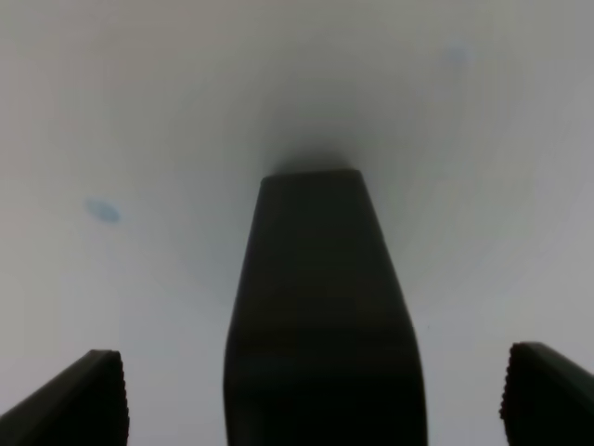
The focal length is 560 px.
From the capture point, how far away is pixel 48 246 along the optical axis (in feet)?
0.642

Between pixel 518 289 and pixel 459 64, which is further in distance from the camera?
pixel 518 289

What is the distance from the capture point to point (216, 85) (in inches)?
6.77

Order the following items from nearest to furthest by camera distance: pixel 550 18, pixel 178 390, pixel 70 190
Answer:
pixel 550 18 → pixel 70 190 → pixel 178 390

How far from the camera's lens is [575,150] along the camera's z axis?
0.594 ft

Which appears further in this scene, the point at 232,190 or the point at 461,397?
the point at 461,397

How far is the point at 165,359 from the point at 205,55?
0.115 m

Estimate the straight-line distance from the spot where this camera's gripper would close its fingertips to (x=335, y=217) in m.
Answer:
0.037

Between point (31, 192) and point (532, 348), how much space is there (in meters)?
0.158

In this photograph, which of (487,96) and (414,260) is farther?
(414,260)

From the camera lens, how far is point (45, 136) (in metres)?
0.179

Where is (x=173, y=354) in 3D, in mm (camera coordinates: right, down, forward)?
(-49, 48, 215)

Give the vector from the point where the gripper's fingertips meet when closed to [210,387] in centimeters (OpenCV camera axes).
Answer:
(-3.9, 3.3, 9.8)

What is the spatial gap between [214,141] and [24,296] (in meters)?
0.092

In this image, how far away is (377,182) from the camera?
186 millimetres

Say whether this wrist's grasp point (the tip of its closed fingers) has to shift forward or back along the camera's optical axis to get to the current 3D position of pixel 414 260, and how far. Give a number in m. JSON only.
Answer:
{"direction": "forward", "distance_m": 0.075}

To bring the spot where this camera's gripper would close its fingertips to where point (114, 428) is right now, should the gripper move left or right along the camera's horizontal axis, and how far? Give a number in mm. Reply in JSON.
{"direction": "left", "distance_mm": 38}

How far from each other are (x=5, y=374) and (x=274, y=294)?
0.160 metres

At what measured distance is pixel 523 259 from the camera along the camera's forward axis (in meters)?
0.199

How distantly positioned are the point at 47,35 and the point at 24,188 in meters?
0.050

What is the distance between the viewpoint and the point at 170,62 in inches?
6.66

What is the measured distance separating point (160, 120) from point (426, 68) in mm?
83

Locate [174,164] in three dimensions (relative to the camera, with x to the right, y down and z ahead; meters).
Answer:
(-0.041, -0.020, 0.183)

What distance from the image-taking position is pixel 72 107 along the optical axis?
0.574ft

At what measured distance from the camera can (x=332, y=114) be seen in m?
0.176

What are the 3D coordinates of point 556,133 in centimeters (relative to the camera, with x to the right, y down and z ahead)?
(8.0, -2.9, 17.9)

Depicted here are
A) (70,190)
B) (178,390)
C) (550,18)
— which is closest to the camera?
(550,18)
